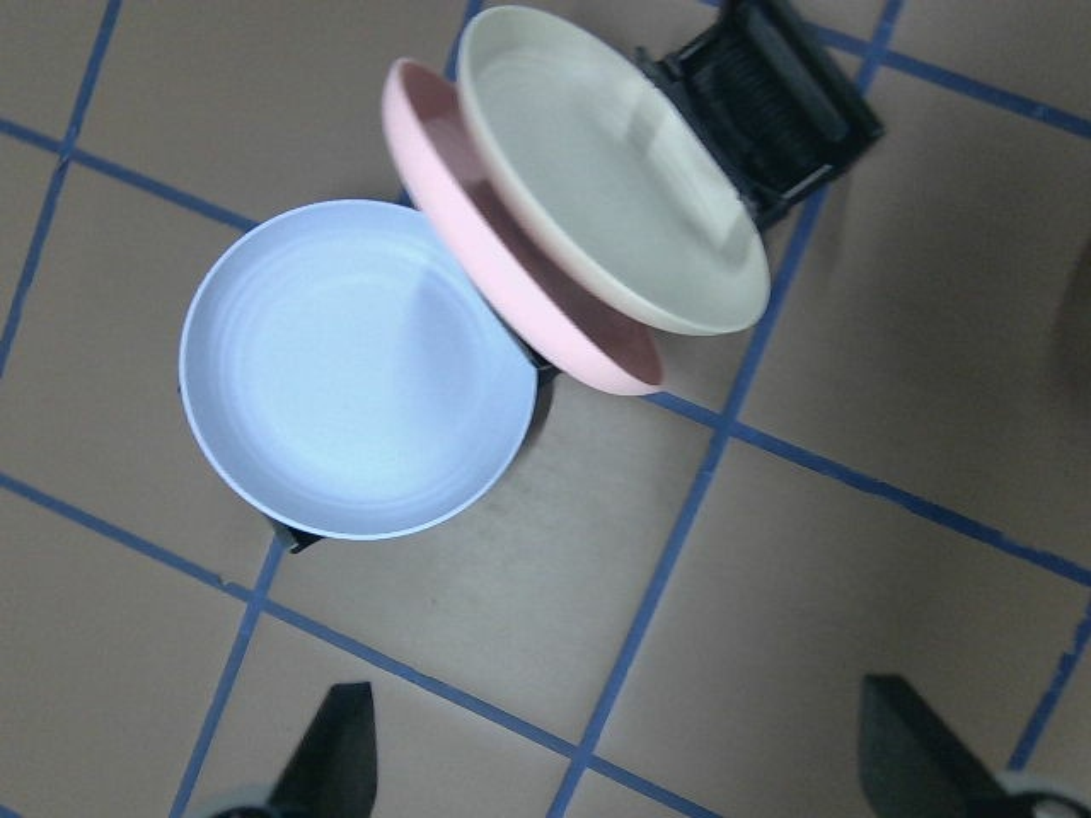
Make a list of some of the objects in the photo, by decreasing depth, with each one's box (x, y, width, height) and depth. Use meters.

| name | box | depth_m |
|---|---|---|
| white plate | [179, 201, 358, 338] | 0.489 |
| white plate | [459, 7, 310, 327] | 0.417 |
| pink plate | [382, 60, 281, 335] | 0.408 |

